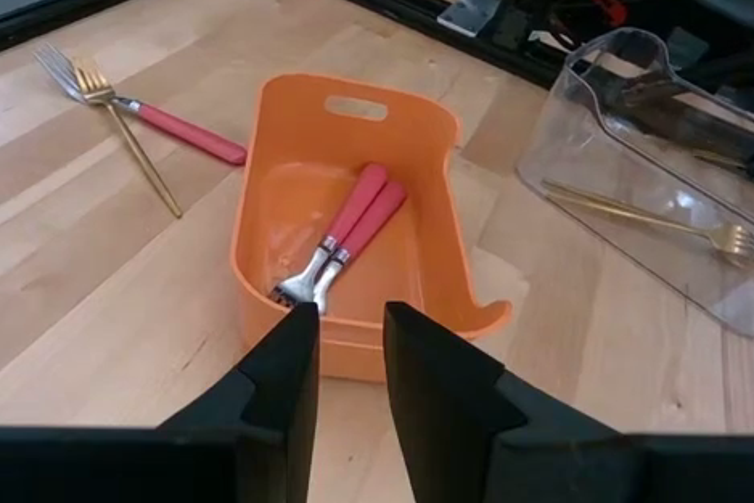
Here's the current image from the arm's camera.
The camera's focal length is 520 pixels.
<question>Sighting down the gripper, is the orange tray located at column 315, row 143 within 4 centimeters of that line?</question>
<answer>yes</answer>
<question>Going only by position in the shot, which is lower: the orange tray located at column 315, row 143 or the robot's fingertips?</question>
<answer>the robot's fingertips</answer>
